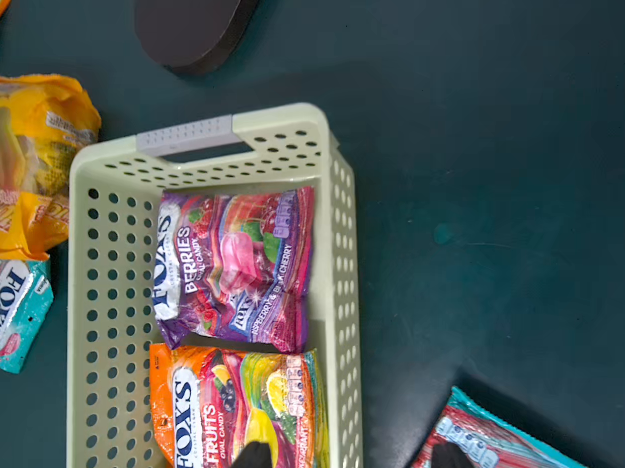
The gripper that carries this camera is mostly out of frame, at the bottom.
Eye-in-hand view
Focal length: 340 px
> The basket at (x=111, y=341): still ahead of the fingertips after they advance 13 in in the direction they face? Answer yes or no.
No
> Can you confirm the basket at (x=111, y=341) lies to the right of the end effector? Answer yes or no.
No
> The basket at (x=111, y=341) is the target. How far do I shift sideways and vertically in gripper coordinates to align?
Left 7.5 in; down 3.2 in
